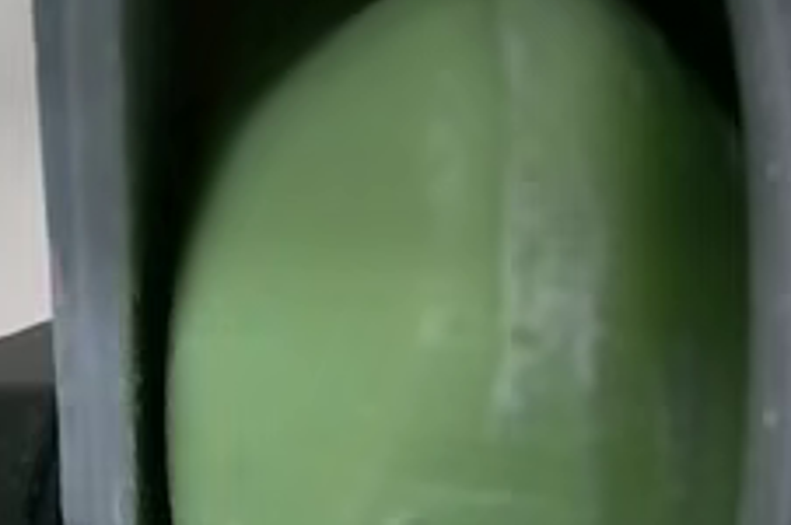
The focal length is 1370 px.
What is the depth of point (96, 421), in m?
0.06
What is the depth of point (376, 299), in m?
0.06
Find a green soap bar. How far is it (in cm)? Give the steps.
Position in the image: (463, 316)
Endpoints: (169, 432), (740, 432)
Span in the image = 740 - 169 = 571 px
Actual span: about 2.4 cm
Distance from the camera = focal length * actual span / span in the image = 1370 * 2.4 / 571 = 5.8 cm
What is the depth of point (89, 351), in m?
0.06
